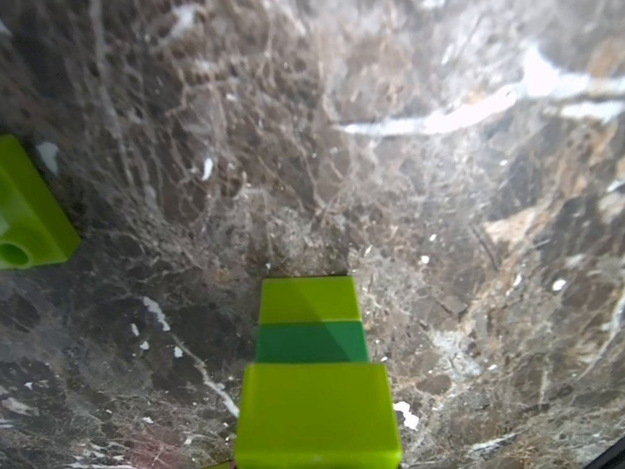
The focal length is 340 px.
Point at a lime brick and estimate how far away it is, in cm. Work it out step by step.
Location: (298, 300)
Edges: (261, 302), (357, 298)
Span in pixels = sqrt((357 - 261)^2 + (302 - 298)^2) = 96 px
Real span ≈ 3.1 cm
Depth = focal length * real span / span in pixels = 340 * 3.1 / 96 = 11.0 cm
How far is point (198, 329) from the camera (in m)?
0.134
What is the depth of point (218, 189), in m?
0.096
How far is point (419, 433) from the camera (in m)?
0.197
